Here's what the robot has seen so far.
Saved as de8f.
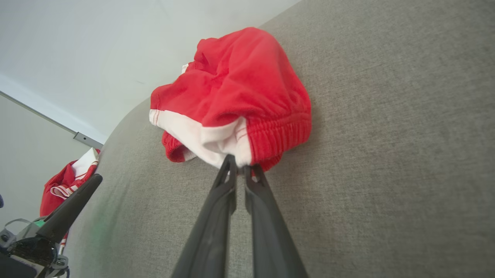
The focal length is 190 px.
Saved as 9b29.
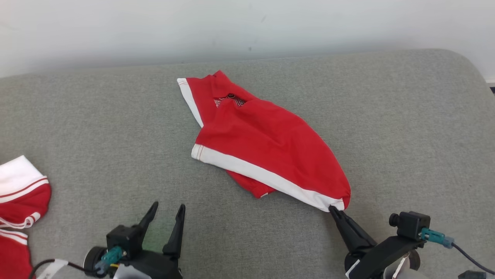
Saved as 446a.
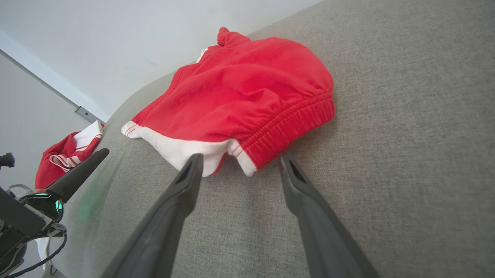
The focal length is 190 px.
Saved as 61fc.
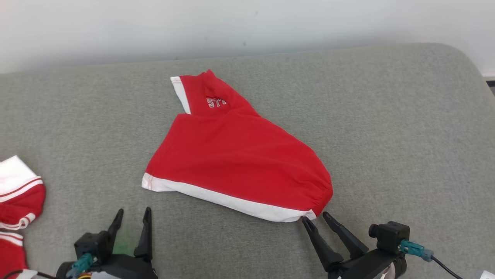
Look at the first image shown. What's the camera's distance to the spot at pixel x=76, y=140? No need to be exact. Approximately 0.96 m.
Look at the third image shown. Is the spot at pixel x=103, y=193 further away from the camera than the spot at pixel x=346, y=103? yes
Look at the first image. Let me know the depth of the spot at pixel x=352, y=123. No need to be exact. The depth is 0.12 m.
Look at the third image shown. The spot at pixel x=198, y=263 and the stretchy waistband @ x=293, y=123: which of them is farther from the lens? I'd go with the spot at pixel x=198, y=263.
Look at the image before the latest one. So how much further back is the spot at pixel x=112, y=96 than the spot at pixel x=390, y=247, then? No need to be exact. Estimated 0.77 m.
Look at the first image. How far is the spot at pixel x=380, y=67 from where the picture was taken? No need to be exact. Its depth is about 0.13 m.
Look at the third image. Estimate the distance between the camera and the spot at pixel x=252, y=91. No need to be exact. About 0.14 m.
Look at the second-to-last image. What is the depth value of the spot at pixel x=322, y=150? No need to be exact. Estimated at 0.13 m.
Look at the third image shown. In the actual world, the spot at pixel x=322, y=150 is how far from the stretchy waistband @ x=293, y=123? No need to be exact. Close to 0.03 m.
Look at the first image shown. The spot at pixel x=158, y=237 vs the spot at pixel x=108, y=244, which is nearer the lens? The nearer one is the spot at pixel x=158, y=237.
